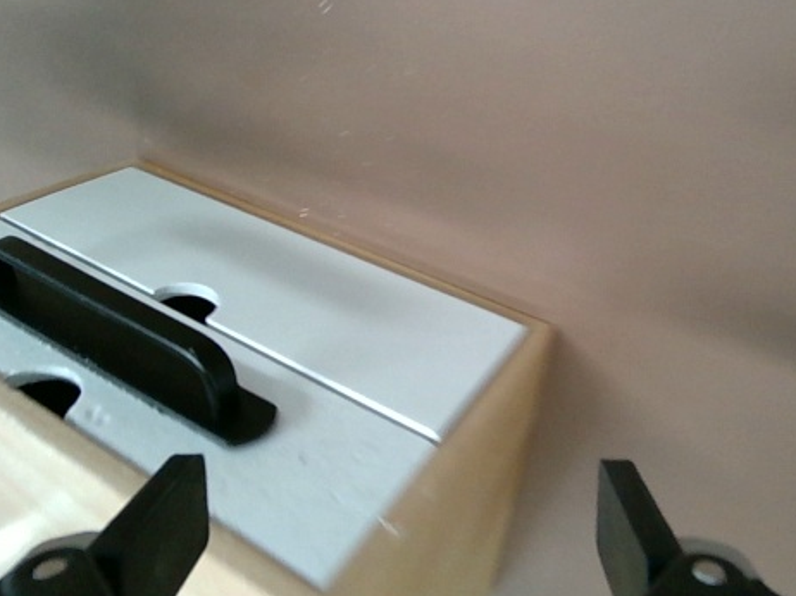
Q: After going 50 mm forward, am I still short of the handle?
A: Yes
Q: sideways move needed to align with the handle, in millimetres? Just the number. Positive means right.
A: -131
